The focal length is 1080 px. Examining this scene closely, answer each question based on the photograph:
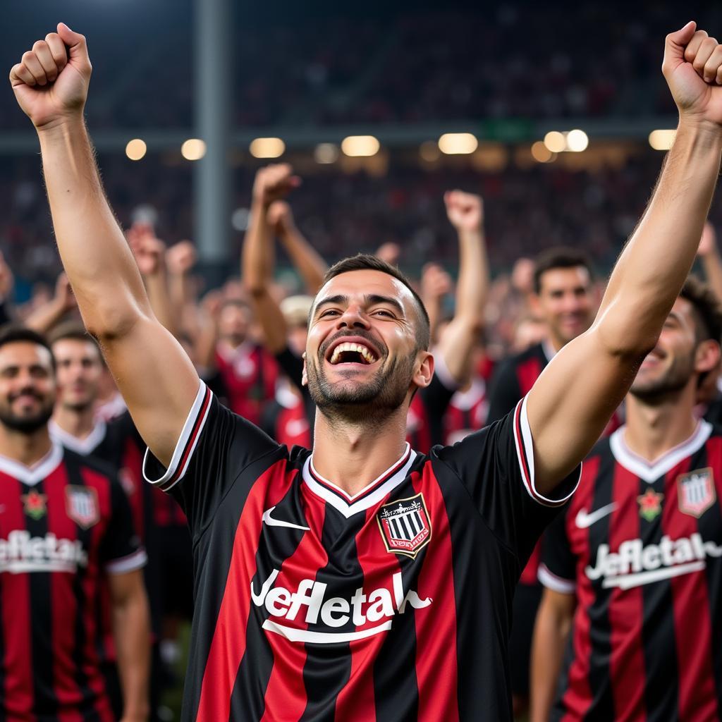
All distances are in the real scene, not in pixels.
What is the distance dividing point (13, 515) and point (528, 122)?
21.8 m

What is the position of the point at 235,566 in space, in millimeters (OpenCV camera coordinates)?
(-285, 468, 2451)

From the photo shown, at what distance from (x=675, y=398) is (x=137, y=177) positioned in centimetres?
2840

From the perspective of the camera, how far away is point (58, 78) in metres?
2.41

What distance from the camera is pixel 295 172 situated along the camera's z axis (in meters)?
31.1

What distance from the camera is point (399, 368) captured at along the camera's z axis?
258cm

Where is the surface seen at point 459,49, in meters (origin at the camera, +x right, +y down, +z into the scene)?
(2.72, -8.61, 29.70)

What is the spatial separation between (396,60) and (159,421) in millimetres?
28661

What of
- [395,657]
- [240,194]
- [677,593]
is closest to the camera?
[395,657]

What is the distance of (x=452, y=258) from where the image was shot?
85.9 ft

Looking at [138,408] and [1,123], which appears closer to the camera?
[138,408]

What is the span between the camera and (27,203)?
2983cm

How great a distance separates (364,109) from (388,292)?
2695 centimetres

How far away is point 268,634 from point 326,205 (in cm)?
2721

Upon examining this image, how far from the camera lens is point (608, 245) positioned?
989 inches

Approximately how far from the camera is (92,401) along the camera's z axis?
5340 millimetres

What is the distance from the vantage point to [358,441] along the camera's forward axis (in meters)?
2.59

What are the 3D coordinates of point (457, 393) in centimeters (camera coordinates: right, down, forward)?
(72, 24, 797)

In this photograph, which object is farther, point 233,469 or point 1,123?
point 1,123

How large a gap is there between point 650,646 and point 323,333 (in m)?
1.58

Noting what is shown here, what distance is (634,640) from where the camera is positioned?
3383mm

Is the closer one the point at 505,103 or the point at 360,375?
the point at 360,375

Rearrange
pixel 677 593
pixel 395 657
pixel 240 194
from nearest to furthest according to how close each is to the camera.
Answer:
pixel 395 657
pixel 677 593
pixel 240 194
